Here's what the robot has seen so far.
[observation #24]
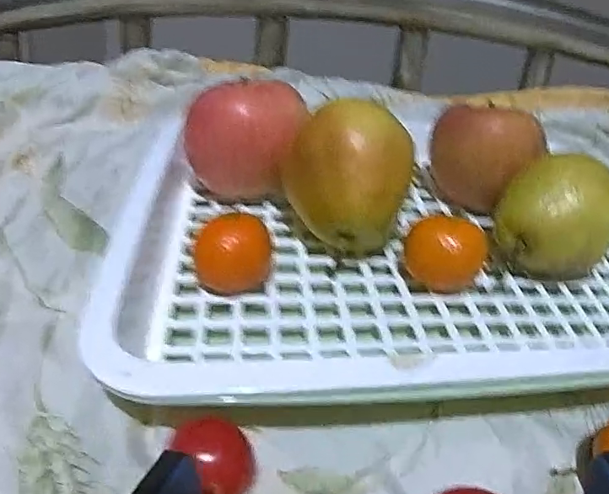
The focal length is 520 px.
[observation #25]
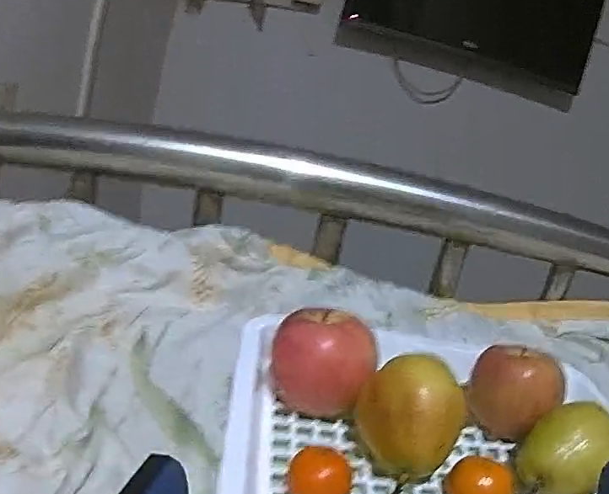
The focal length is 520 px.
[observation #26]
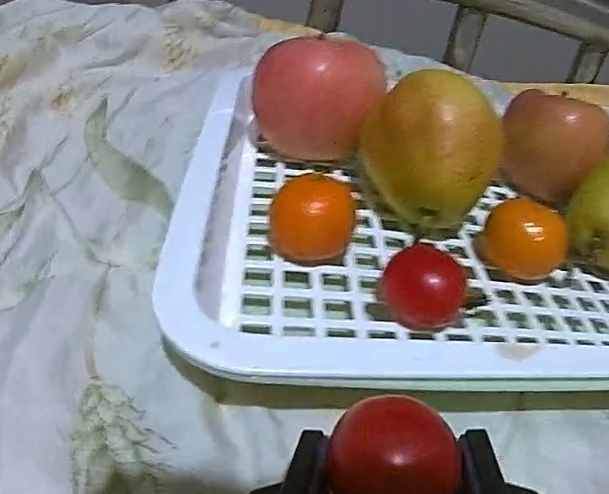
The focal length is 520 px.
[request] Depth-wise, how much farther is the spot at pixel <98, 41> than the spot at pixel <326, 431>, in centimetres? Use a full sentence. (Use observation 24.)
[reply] Relative to the spot at pixel <326, 431>, the spot at pixel <98, 41> is further back by 121.3 cm.
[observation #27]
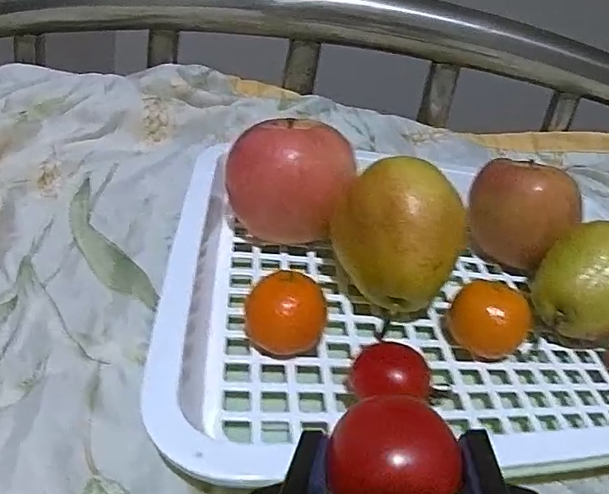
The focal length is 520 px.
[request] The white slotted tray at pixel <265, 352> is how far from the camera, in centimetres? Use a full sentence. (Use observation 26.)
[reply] Seen from the camera, the white slotted tray at pixel <265, 352> lies at a depth of 14.7 cm.
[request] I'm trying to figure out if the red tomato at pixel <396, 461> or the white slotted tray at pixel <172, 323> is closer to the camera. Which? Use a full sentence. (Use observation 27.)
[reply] The nearer to the camera, of the red tomato at pixel <396, 461> and the white slotted tray at pixel <172, 323>, is the red tomato.
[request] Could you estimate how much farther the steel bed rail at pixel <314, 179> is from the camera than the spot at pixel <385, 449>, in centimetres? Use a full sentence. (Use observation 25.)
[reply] Seen from the camera, the steel bed rail at pixel <314, 179> lies further off than the spot at pixel <385, 449> by about 23.8 cm.
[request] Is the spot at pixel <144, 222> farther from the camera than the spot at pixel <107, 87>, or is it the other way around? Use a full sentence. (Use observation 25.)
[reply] Out of the spot at pixel <144, 222> and the spot at pixel <107, 87>, the one further from the camera is the spot at pixel <144, 222>.
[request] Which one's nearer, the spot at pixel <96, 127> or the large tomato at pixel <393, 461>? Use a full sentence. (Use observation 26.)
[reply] Comparing the spot at pixel <96, 127> with the large tomato at pixel <393, 461>, the nearer to the camera is the large tomato at pixel <393, 461>.
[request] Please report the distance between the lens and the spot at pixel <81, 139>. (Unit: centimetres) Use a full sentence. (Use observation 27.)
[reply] The depth of the spot at pixel <81, 139> is 37.2 cm.
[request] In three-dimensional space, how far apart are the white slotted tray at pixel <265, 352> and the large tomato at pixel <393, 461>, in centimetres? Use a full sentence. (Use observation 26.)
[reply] The Euclidean distance from the white slotted tray at pixel <265, 352> to the large tomato at pixel <393, 461> measures 5.9 cm.
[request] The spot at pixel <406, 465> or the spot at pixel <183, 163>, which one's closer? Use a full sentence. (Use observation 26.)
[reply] The spot at pixel <183, 163> and the spot at pixel <406, 465> differ in depth, and the closer of them is the spot at pixel <406, 465>.
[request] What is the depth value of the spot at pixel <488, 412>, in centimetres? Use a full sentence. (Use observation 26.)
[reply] The photo places the spot at pixel <488, 412> at a depth of 17.4 cm.
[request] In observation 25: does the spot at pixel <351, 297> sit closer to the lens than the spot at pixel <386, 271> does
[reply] Yes.
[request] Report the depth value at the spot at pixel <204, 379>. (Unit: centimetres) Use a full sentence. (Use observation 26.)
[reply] The spot at pixel <204, 379> has a depth from the camera of 17.0 cm.
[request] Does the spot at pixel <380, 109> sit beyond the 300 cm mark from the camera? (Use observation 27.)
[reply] No.
